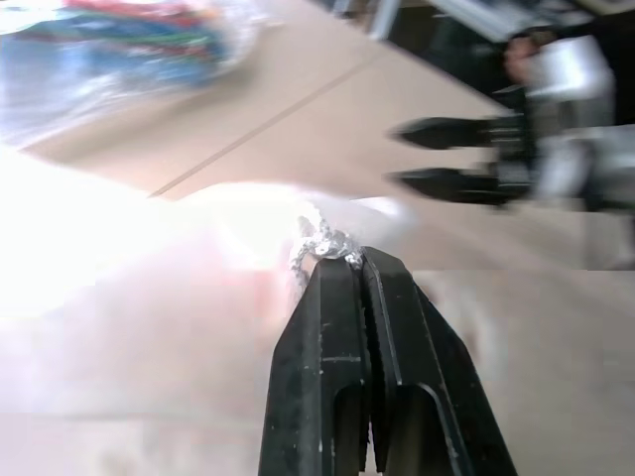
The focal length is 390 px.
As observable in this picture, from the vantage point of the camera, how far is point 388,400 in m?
0.06

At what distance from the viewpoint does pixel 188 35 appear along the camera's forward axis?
1.107 ft

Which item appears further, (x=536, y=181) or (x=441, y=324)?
(x=536, y=181)

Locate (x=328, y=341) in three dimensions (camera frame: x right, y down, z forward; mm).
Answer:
(1, 16, 63)

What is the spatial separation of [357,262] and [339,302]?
0.02 m

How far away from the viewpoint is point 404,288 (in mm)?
72

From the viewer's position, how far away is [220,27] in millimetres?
377

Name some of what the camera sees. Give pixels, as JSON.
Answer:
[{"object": "thin white cord", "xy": [319, 245]}]

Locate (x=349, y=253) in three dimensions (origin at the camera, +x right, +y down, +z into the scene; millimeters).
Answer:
(7, 3, 88)

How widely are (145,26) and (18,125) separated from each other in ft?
0.44

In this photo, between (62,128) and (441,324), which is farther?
(62,128)

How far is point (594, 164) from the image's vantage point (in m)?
0.19

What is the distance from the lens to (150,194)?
8.97 inches

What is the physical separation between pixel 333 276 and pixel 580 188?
0.18 metres

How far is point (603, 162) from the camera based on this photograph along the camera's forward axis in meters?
0.19

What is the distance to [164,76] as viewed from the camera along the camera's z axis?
0.31m

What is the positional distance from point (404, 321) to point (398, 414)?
0.01 meters
